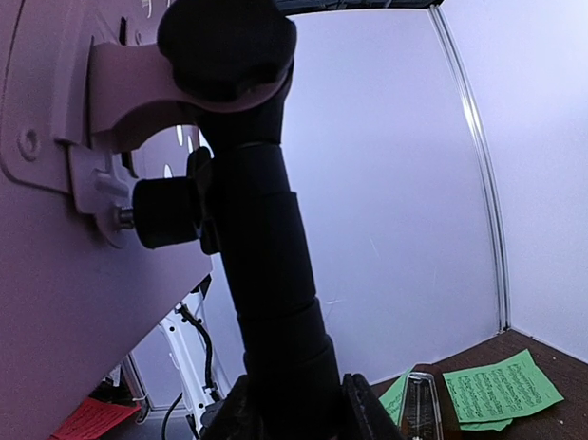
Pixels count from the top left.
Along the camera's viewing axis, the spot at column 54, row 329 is 61 mm out.
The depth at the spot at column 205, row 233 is 87 mm.
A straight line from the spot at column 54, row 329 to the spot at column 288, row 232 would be 65 mm long.
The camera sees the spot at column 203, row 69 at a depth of 66 mm.
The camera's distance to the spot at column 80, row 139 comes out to 75 mm.
